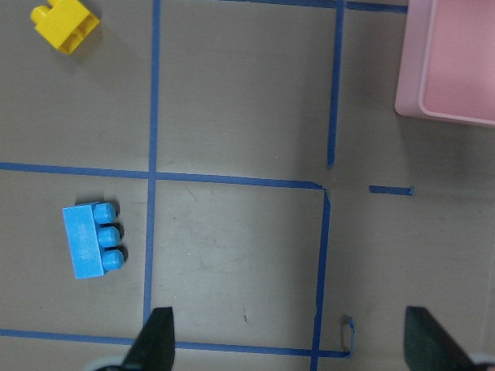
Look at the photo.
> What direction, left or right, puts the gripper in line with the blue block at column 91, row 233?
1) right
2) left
2
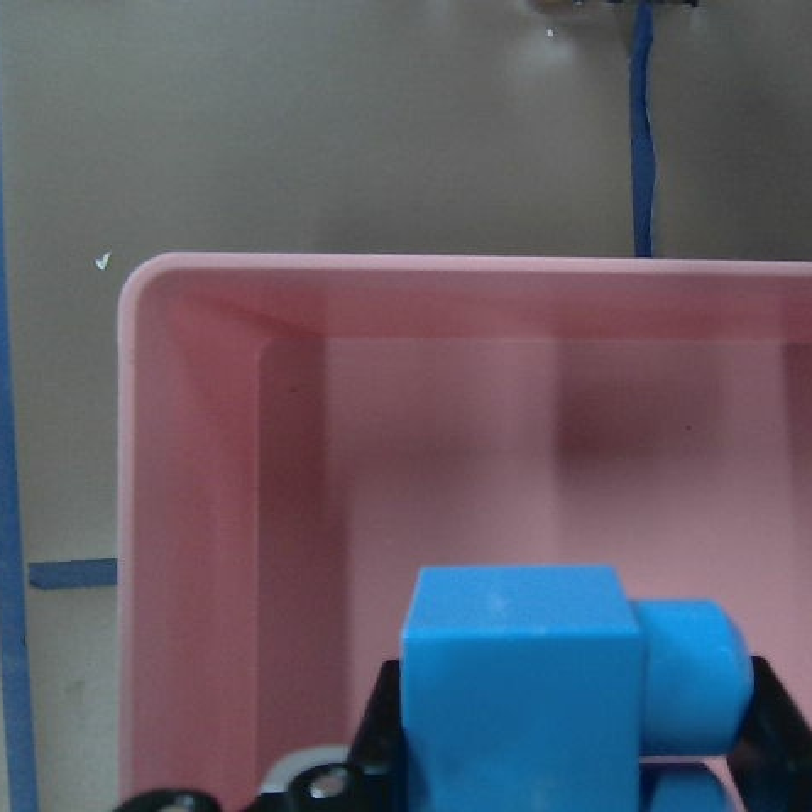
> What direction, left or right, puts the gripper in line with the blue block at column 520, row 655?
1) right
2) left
2
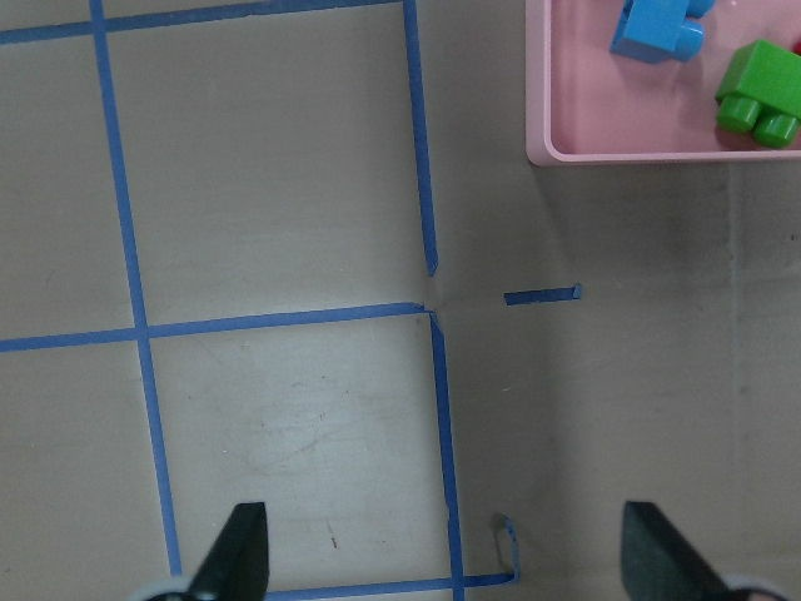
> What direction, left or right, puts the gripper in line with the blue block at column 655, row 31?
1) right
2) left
1
